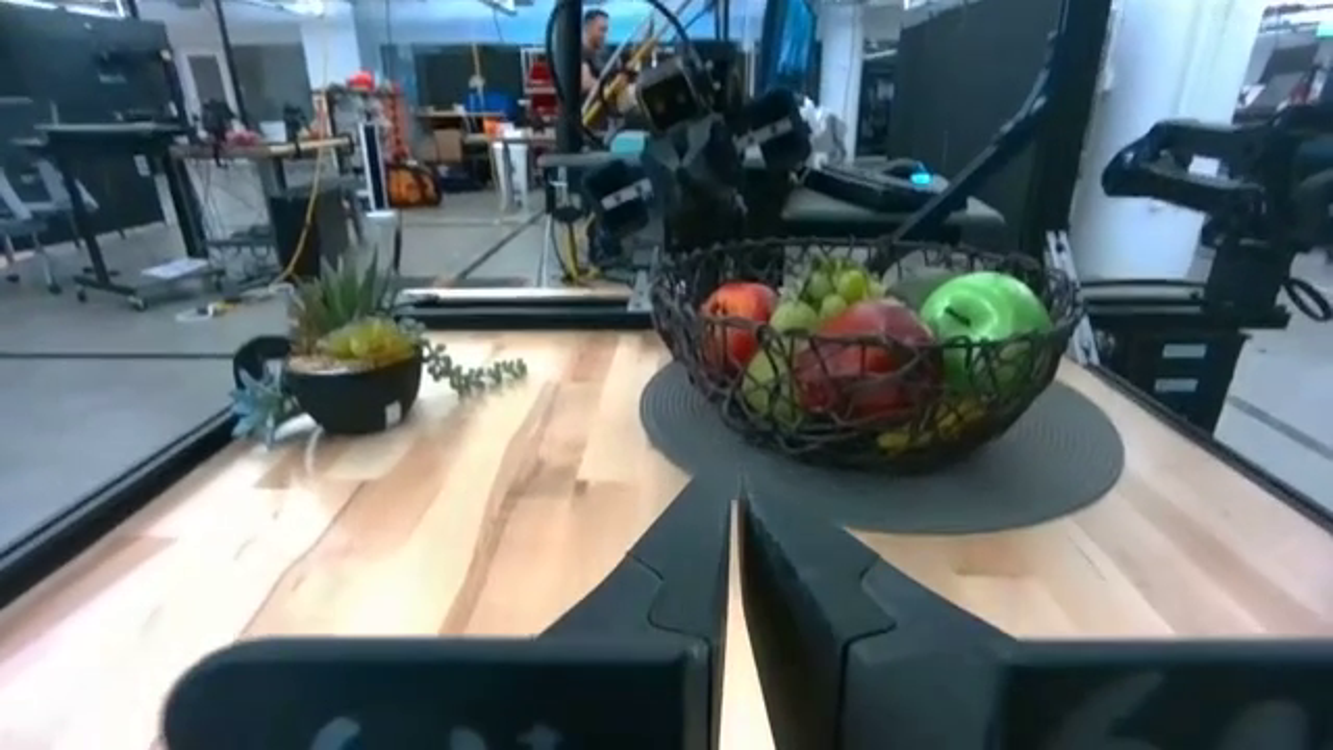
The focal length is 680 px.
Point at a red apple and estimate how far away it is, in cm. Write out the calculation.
Position in the image: (863, 382)
Edge pixels: (793, 374), (927, 351)
Span in pixels = sqrt((927 - 793)^2 + (374 - 351)^2) = 136 px
Actual span: about 8.4 cm
Depth = focal length * actual span / span in pixels = 680 * 8.4 / 136 = 42.0 cm
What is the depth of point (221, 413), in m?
0.555
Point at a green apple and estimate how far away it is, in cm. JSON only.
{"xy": [984, 309], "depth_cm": 44.2}
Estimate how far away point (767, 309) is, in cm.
55.9
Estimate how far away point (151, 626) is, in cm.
35.8
